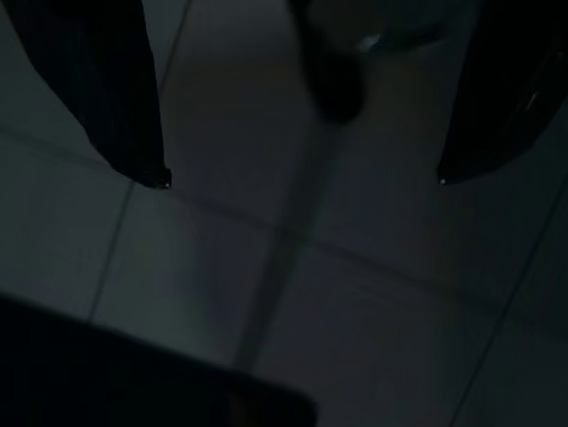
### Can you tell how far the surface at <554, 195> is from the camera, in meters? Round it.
0.75 meters

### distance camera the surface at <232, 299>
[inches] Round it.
30 inches

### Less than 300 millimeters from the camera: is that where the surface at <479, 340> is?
no

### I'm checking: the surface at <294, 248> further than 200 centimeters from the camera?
no

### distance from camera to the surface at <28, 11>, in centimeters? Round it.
7 centimeters

